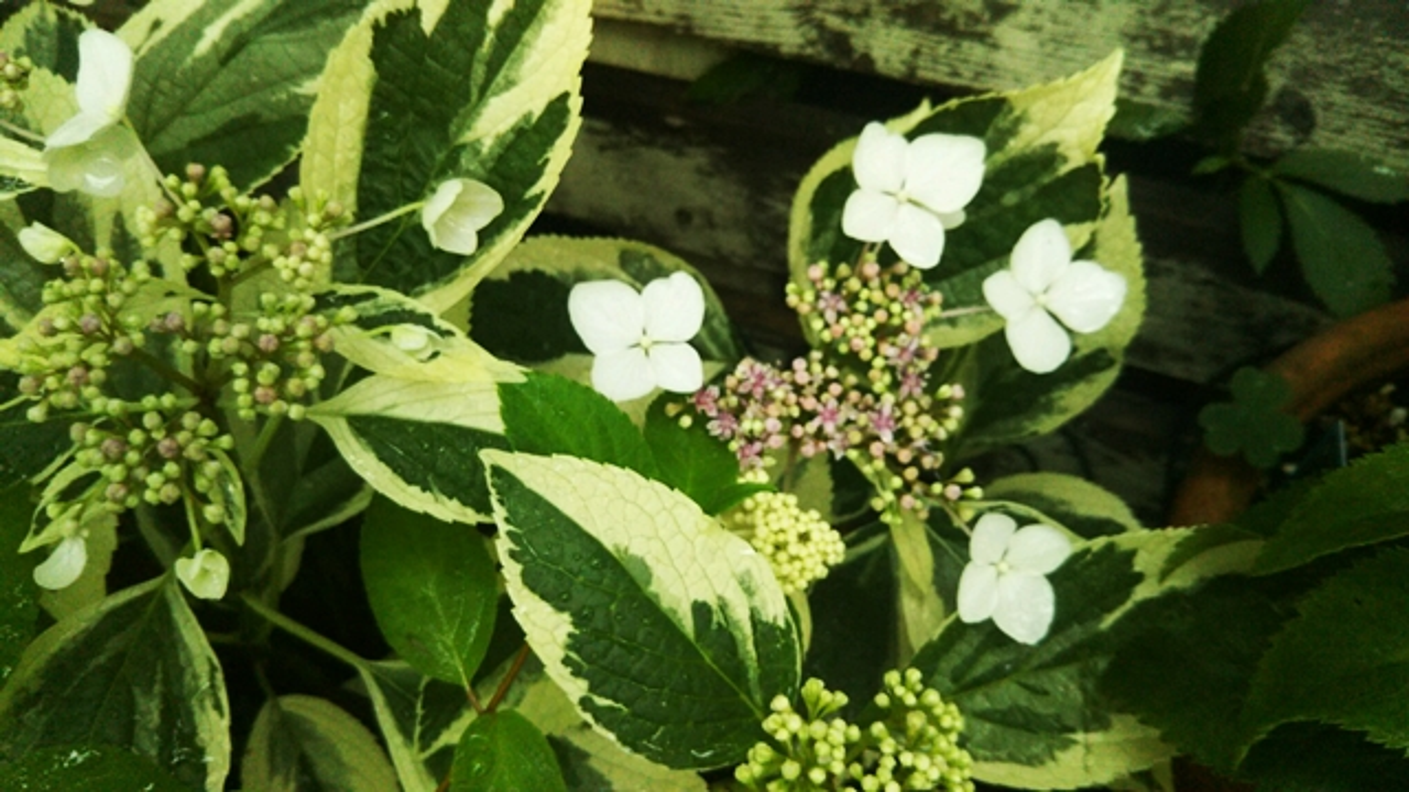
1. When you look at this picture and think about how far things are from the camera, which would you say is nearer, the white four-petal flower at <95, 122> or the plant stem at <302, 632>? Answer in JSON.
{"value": "white four-petal flower"}
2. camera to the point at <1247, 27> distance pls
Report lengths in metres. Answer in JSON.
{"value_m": 0.507}
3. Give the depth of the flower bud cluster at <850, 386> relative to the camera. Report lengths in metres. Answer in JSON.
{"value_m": 0.477}
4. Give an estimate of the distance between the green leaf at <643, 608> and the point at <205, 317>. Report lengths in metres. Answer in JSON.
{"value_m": 0.134}
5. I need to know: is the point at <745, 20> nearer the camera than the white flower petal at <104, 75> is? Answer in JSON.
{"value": false}
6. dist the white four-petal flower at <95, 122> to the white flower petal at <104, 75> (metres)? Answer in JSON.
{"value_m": 0.012}
